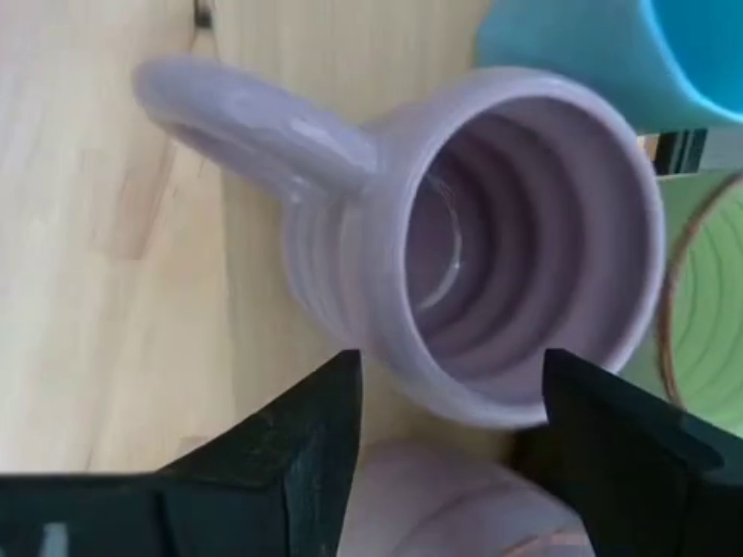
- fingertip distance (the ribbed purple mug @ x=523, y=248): 3 inches.
